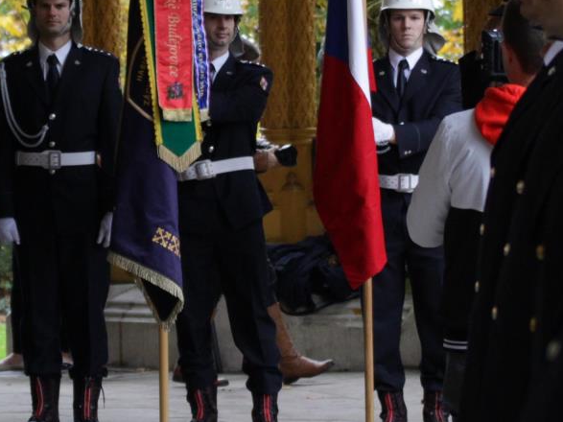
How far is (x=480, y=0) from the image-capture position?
25.8 m

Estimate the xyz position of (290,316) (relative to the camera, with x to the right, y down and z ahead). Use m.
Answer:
(0.05, 0.57, 23.47)

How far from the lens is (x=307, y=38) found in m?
25.7

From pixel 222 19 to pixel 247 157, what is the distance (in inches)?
25.5

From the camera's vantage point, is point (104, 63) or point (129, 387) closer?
point (104, 63)

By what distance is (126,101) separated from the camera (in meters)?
18.5

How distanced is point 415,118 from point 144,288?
140 cm

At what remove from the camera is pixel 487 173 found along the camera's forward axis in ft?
39.1

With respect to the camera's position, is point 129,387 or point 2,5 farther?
point 2,5

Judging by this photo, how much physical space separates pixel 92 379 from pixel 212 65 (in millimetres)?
1466

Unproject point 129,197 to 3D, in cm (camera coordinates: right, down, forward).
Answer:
(-64, -6, 1818)

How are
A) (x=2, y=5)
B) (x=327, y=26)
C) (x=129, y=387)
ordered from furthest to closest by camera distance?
1. (x=2, y=5)
2. (x=129, y=387)
3. (x=327, y=26)

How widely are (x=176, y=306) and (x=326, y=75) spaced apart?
3.98 feet

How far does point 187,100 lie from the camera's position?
18.3 m

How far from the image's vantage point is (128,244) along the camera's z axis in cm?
1808

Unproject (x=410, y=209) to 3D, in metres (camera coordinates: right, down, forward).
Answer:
(0.37, 0.00, 12.47)

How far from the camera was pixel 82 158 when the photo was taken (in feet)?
61.5

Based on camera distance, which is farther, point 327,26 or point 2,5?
point 2,5

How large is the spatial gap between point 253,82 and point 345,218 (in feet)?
3.97

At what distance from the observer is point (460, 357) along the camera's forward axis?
37.4 ft

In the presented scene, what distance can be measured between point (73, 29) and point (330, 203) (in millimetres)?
2307

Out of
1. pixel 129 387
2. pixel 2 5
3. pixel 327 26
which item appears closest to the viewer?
pixel 327 26

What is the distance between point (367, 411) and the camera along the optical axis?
17640 millimetres
